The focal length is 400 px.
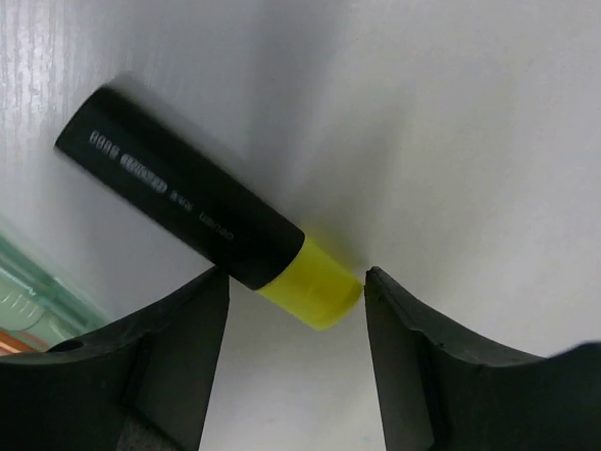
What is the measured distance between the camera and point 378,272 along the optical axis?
133 millimetres

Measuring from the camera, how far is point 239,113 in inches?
4.52

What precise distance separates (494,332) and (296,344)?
91 mm

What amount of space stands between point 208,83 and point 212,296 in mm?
64

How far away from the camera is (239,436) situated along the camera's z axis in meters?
0.22

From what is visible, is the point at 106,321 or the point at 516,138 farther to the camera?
the point at 106,321

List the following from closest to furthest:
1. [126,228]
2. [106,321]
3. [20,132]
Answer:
[20,132], [126,228], [106,321]

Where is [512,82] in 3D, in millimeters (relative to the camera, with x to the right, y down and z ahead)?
(62, -42, 113)

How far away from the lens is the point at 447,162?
5.03 inches

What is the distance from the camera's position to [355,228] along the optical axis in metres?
0.14

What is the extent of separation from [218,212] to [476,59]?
0.280 ft

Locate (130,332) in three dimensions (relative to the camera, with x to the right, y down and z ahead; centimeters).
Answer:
(-3.6, 2.2, 8.5)

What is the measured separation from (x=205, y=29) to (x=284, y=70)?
0.02m

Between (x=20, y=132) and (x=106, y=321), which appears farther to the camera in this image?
(x=106, y=321)

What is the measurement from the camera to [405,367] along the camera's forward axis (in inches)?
3.29

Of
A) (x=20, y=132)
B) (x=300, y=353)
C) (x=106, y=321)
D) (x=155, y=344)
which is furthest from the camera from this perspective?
(x=300, y=353)

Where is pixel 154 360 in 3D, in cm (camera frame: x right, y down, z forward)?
(-3.0, 2.7, 8.2)

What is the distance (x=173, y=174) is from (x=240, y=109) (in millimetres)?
27

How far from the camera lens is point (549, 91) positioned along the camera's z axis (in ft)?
0.38

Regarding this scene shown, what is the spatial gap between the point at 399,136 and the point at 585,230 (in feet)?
0.29

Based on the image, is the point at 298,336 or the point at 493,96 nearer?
the point at 493,96

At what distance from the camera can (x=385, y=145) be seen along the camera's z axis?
0.404ft

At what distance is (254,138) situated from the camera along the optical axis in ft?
0.39
